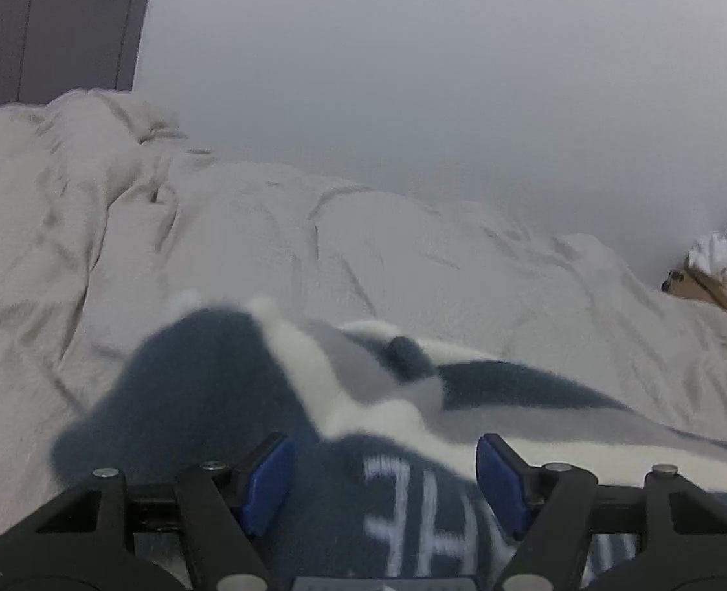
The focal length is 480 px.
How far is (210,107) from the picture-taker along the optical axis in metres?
1.275

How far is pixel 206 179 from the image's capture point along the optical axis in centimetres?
64.7

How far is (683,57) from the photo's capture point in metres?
0.892

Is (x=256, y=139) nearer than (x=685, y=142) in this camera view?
No

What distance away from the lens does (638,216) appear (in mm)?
1101

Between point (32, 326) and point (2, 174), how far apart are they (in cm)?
38.0

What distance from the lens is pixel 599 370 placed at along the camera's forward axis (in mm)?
467

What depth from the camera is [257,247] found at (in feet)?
1.697

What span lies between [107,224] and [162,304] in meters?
0.146

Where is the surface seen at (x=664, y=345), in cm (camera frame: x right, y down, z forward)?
(38.8, 5.9, 53.9)

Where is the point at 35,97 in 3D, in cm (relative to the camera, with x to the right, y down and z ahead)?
(-121.0, -74.8, 137.5)

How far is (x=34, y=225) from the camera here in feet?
1.384

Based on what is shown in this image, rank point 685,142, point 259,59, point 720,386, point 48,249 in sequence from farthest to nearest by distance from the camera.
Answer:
1. point 259,59
2. point 685,142
3. point 720,386
4. point 48,249

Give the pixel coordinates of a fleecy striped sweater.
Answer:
(230,391)

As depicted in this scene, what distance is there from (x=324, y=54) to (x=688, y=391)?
43.63 inches

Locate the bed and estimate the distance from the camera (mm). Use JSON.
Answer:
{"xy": [0, 261], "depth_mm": 362}

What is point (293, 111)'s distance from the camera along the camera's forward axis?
1227 mm

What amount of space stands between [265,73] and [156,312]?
1051 mm

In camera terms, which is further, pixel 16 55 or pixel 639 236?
pixel 16 55
